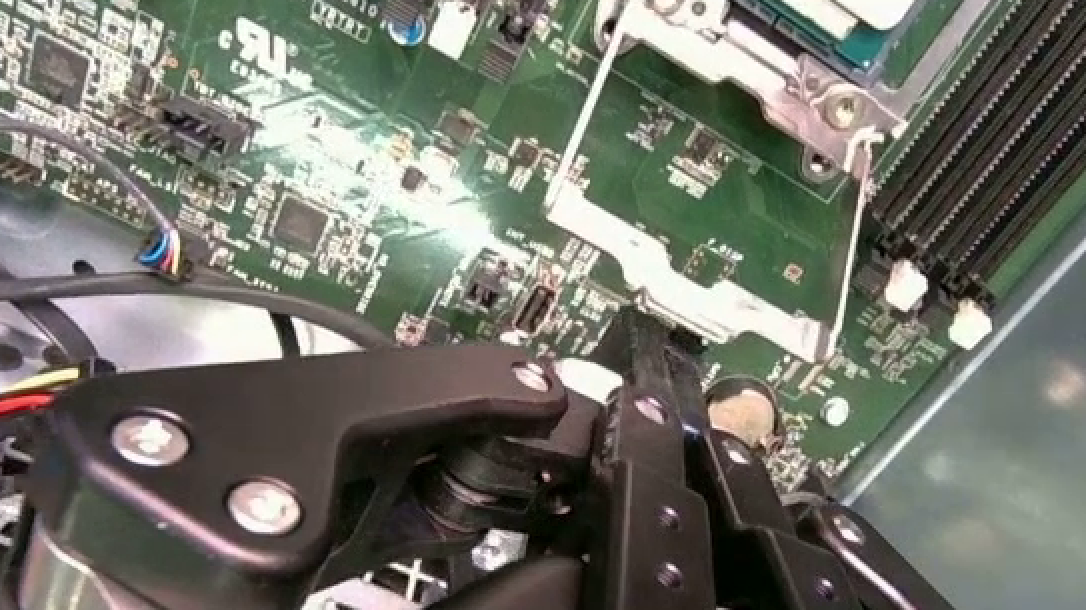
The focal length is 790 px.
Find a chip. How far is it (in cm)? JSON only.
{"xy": [59, 69], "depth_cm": 17.1}
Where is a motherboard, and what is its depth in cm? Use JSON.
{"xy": [805, 145], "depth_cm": 18.2}
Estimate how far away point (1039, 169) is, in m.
0.184
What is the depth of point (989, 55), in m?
0.171
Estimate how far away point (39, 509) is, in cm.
6.7
